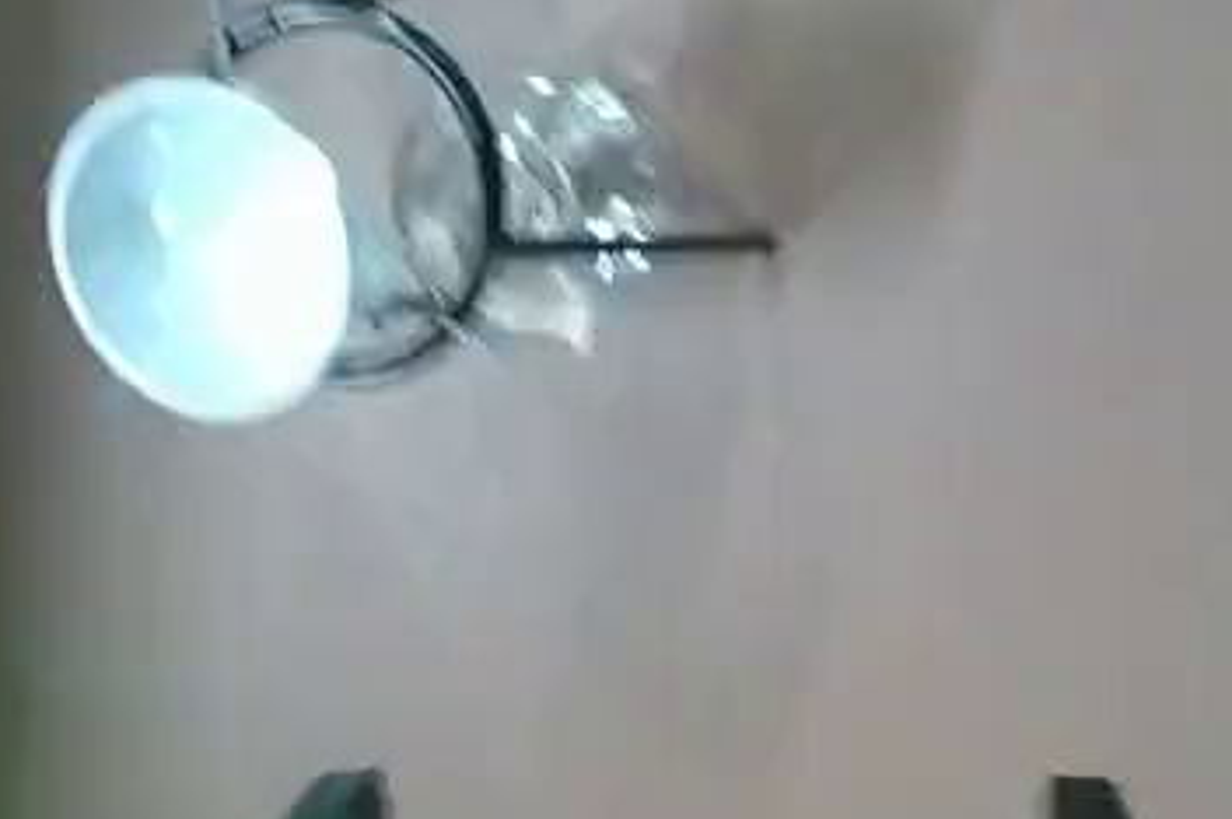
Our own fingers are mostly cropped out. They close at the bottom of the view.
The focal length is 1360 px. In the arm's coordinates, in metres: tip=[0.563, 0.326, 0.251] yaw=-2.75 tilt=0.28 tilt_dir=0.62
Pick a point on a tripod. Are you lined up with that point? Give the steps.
Tripod: pixel (460, 155)
Spot straight below the gripper: (1001, 380)
Offset right in the picture ≈ -0.168 m
Offset up in the picture ≈ 0.063 m
Picture right, in the arm's axes = (cos(yaw), sin(yaw)) = (cos(-2.75), sin(-2.75)) = (-0.924, -0.382)
Picture up, in the arm's axes = (-sin(yaw), cos(yaw)) = (0.382, -0.924)
Move = offset right * picture right + offset up * picture up = -0.168 * (-0.924, -0.382) + 0.063 * (0.382, -0.924) = (0.179, 0.006) m
New position = tip + move = (0.563, 0.326) + (0.179, 0.006) = (0.742, 0.332) m
Length of the move = sqrt(0.179^2 + 0.006^2) = 0.179 m
Lined up (within 0.02 m)? 0.179 >= 0.02, so no
